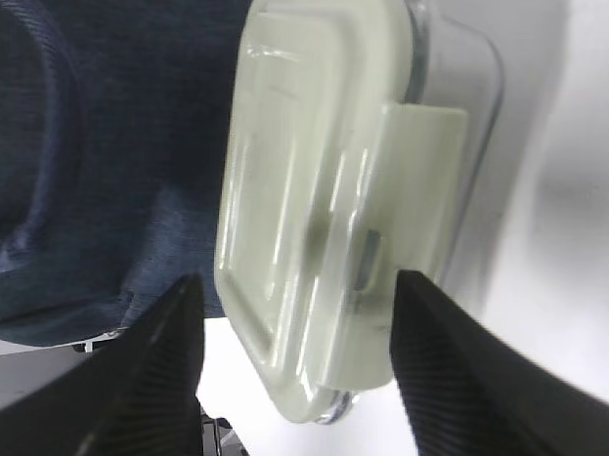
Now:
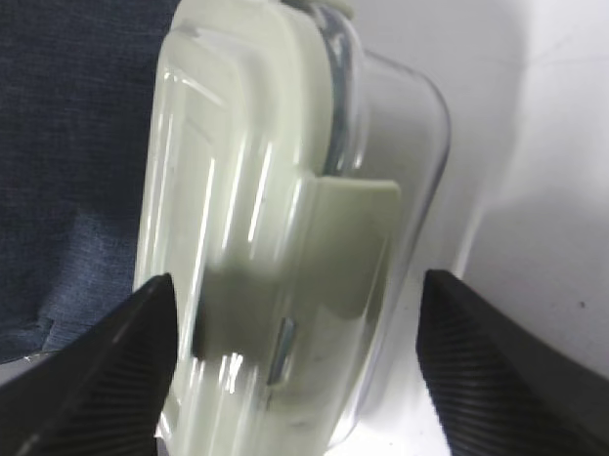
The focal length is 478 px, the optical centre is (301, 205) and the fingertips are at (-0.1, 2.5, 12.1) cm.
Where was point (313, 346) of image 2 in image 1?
[395, 252]
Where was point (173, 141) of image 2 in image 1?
[256, 108]
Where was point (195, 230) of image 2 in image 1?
[280, 178]
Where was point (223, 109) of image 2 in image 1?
[312, 67]
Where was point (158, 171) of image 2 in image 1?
[241, 138]
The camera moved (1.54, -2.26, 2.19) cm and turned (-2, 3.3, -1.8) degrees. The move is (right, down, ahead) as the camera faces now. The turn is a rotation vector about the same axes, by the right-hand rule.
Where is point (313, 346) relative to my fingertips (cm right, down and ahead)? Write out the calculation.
Same point in image 1: (395, 252)
Lens distortion: small
Without the rotation = (395, 252) rotated by (2, -3.3, 1.8) degrees = (365, 237)
Shift in y = 237 - 346 = -109 px
Pixels from centre = 237 - 205 = 32 px
Depth = (focal length * move down - pixels from centre * move ahead) / shift = (478 * (-2.26) - 32 * 2.19) / (-109) = (-1080.28 - 70.08) / (-109) = -1150.36 / (-109) = 10.6 cm
Right of the camera = (x - centre x) * depth / focal length = (313 - 301) * 10.6 / 478 = 0.3 cm
Down from the camera = (y - centre y) * depth / focal length = (346 - 205) * 10.6 / 478 = 3.1 cm
Offset = (right, down, depth) - fingertips = (0.3, 3.1, 10.6) - (-0.1, 2.5, 12.1) = (0.4, 0.6, -1.5) cm
Would closing now pinch that exact spot? yes
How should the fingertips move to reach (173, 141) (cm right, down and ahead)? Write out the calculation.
Same point in image 1: (256, 108)
Lens distortion: small
Without the rotation = (256, 108) rotated by (2, -3.3, 1.8) degrees = (231, 88)
Shift in x = 231 - 173 = 58 px
Pixels from centre = 231 - 301 = -70 px
Depth = (focal length * move right - pixels from centre * move ahead) / shift = (478 * 1.54 - (-70) * 2.19) / 58 = (736.12 - (-153.3)) / 58 = 889.42 / 58 = 15.3 cm
Right of the camera = (x - centre x) * depth / focal length = (173 - 301) * 15.3 / 478 = -4.1 cm
Down from the camera = (y - centre y) * depth / focal length = (141 - 205) * 15.3 / 478 = -2.0 cm
Offset = (right, down, depth) - fingertips = (-4.1, -2.0, 15.3) - (-0.1, 2.5, 12.1) = (-4.0, -4.5, 3.2) cm
Would closing now pinch that exact spot? no
